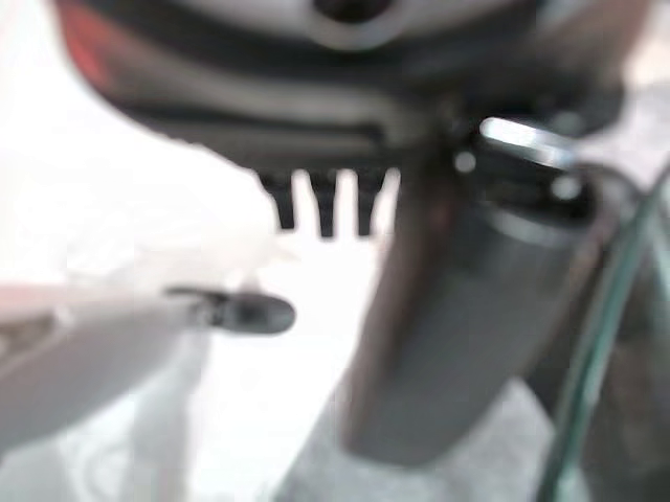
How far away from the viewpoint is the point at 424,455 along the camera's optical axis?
0.11 meters

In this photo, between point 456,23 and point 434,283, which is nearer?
point 456,23

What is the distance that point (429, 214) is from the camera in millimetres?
63

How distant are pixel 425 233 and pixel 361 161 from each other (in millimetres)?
22

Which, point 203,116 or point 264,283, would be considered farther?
point 264,283

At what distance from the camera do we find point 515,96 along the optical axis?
5.0cm

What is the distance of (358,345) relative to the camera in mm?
102

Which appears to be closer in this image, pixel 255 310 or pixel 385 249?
pixel 385 249

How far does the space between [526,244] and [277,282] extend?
1.620ft

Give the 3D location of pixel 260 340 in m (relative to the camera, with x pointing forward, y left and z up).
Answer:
(0.511, 0.145, -0.125)

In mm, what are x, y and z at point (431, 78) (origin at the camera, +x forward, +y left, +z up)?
(46, -12, 27)

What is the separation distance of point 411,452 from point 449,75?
0.374 ft

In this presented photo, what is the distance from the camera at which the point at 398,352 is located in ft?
0.28

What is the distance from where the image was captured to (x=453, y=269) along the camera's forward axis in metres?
0.06

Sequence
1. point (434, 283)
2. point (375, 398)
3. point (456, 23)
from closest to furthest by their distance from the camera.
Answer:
point (456, 23), point (434, 283), point (375, 398)

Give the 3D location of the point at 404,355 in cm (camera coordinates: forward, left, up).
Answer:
(8.4, -1.4, -2.4)

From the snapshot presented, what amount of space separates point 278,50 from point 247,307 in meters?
0.50

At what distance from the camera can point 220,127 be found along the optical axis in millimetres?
62

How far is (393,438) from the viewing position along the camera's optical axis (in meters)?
0.11

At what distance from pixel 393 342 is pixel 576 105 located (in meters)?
0.06

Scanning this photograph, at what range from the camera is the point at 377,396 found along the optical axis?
0.10m

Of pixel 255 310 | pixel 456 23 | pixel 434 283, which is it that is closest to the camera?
pixel 456 23
